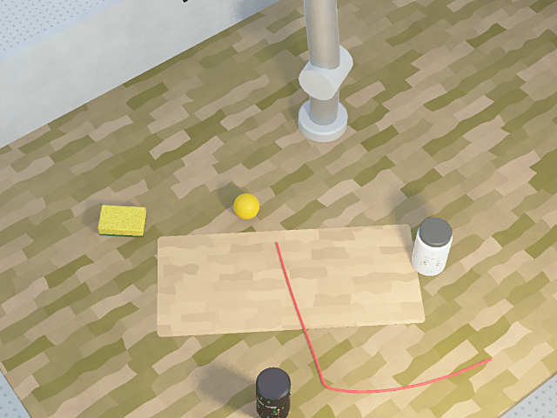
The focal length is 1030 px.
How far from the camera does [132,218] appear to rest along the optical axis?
2242mm

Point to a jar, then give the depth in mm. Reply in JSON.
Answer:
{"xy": [432, 246], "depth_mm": 2103}

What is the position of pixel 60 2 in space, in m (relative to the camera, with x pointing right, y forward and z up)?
(-0.795, 3.753, 0.754)

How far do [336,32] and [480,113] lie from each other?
0.48 meters

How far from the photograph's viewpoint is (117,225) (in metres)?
2.23

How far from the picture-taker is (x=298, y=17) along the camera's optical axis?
2.62m

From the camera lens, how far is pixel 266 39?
2.58 meters

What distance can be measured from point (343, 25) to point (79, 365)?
43.37 inches

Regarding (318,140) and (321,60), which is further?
(318,140)

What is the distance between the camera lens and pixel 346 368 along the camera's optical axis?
207.5cm

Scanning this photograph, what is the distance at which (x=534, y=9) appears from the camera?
2.65 m

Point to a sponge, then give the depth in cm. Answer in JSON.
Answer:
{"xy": [122, 221], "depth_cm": 223.7}

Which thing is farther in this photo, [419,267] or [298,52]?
[298,52]

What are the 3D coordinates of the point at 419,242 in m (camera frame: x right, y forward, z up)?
(0.291, 2.118, -0.069)

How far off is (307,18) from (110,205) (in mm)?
605

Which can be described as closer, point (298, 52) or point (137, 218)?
point (137, 218)

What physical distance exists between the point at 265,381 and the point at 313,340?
0.22m

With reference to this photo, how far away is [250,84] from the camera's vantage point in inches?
98.29

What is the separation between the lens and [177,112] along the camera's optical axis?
96.30 inches
